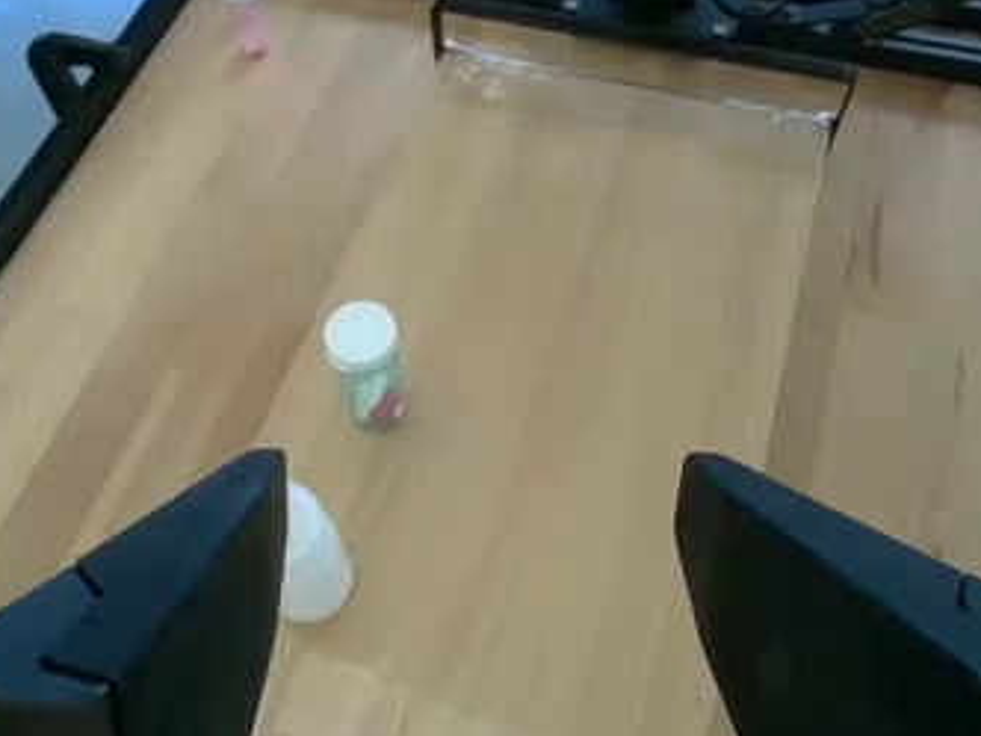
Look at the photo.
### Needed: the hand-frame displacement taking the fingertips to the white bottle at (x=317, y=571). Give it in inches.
left 1 inch, down 5 inches, forward 7 inches

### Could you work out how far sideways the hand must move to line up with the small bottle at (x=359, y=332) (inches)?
left 1 inch

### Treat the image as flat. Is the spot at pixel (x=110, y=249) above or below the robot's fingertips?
above

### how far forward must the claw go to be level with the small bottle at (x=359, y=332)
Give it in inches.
~9 inches

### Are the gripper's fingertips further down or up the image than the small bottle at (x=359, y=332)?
down

